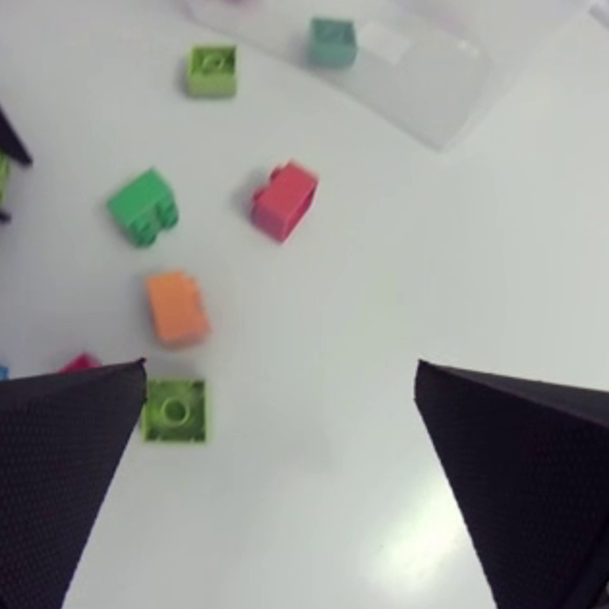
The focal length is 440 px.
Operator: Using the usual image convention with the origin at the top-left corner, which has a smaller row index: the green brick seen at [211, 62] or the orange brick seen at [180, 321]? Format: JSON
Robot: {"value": "the green brick"}
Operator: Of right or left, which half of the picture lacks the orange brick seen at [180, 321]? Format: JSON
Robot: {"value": "right"}
